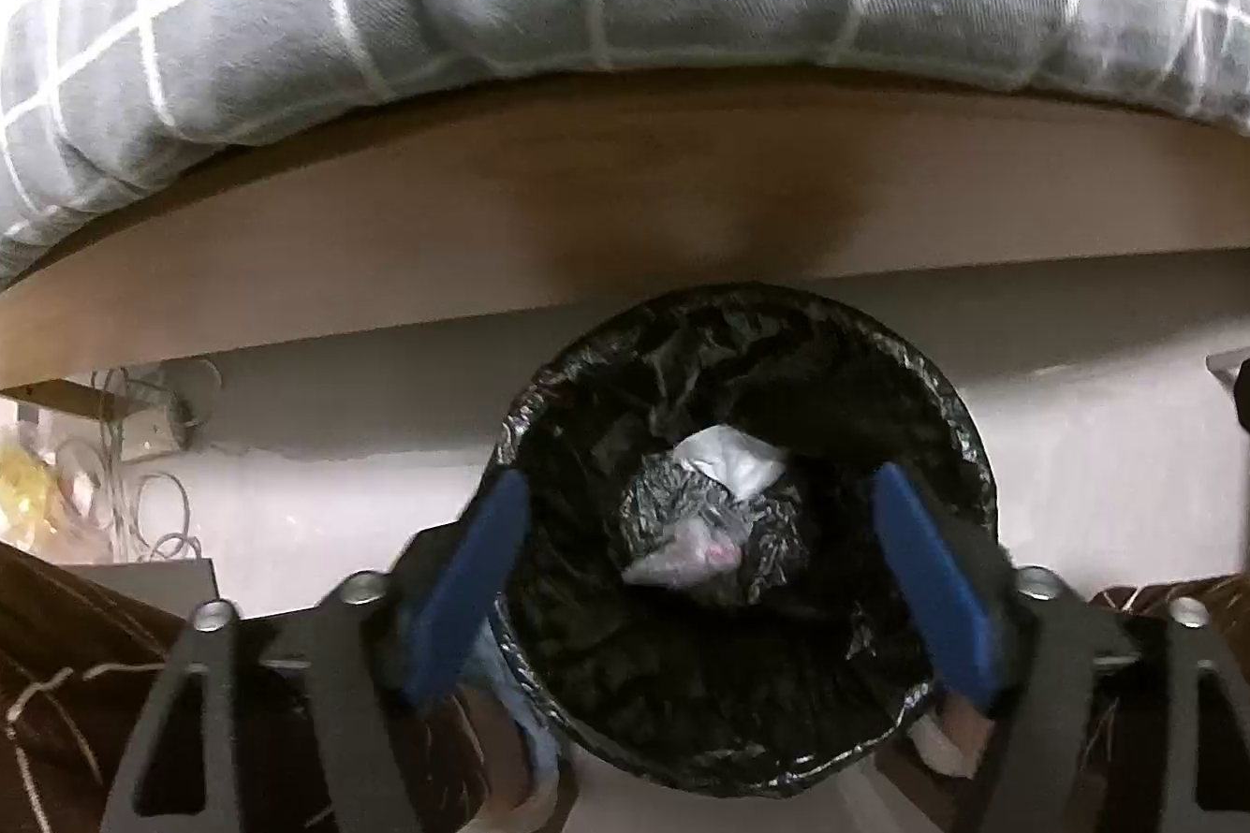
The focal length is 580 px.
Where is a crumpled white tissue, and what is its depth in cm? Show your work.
Pixel: (736, 465)
Edge pixels: (695, 433), (773, 483)
Size in pixels = √((773 - 695)² + (483 - 433)²) = 93 px
Actual size ≈ 7.0 cm
Distance = focal length · actual size / size in pixels = 580 · 7.0 / 93 = 43.7 cm
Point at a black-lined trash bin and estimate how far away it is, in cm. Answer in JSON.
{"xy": [969, 455], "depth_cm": 28.1}
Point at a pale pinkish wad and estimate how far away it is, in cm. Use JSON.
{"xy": [690, 559], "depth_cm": 40.1}
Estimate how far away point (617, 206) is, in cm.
20.3
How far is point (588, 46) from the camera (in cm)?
10.0
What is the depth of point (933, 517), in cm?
9.2
